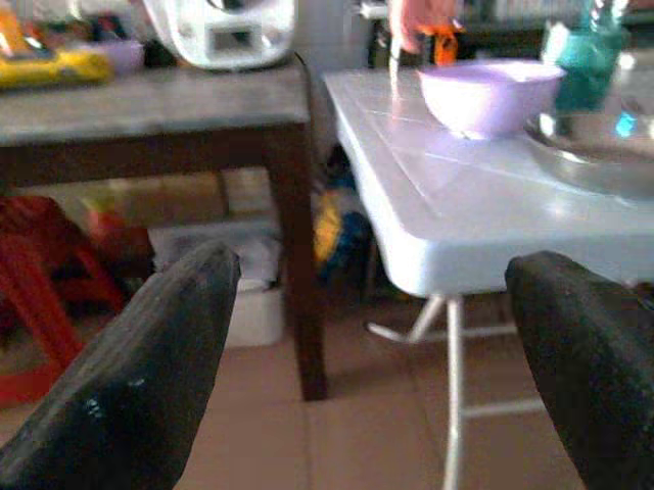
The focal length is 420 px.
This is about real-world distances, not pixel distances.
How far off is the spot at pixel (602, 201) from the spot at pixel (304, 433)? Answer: 819mm.
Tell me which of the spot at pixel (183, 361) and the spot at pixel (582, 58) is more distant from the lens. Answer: The spot at pixel (582, 58).
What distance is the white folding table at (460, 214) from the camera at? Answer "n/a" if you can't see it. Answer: 284mm.
